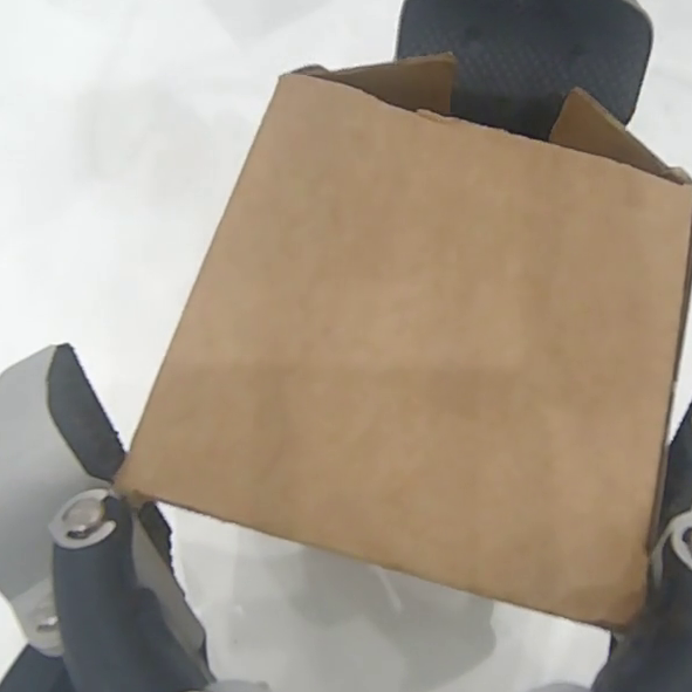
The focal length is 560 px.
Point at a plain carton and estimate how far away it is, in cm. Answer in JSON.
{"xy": [438, 301], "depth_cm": 9.1}
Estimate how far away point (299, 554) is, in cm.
15.6
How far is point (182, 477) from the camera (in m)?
0.083
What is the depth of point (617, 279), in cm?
9.7
